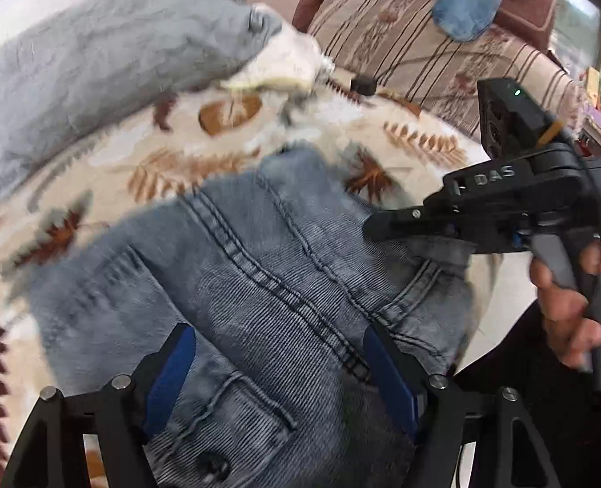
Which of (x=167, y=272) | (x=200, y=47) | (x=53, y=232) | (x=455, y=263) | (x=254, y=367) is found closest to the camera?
(x=254, y=367)

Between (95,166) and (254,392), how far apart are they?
0.36m

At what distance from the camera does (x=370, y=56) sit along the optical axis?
54.2 cm

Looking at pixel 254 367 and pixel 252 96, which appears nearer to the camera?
pixel 254 367

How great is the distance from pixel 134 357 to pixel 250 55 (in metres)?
0.56

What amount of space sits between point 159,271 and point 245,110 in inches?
14.30

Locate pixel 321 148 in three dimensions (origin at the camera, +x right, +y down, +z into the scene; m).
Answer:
(0.024, -0.104, 0.284)

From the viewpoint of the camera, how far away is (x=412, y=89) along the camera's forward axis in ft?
1.64

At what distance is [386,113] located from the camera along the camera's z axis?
1.440 feet

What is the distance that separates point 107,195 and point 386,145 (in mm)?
364

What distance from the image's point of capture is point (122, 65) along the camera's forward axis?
1.007 ft

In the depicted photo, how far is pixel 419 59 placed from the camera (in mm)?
473

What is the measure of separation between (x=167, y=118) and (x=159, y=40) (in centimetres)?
16.3

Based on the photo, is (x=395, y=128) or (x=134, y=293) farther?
(x=395, y=128)

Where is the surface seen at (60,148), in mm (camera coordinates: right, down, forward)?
(-395, -169, 304)

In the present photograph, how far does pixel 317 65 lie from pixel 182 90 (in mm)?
275

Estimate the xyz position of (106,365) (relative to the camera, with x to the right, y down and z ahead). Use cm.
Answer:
(-9.4, 5.9, 9.8)

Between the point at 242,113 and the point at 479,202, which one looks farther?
the point at 242,113

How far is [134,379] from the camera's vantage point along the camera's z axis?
65mm

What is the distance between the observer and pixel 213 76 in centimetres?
45.5

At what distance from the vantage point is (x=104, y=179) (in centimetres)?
26.9

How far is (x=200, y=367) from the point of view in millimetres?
107

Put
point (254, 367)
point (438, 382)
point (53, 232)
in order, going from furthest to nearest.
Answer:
point (53, 232)
point (254, 367)
point (438, 382)
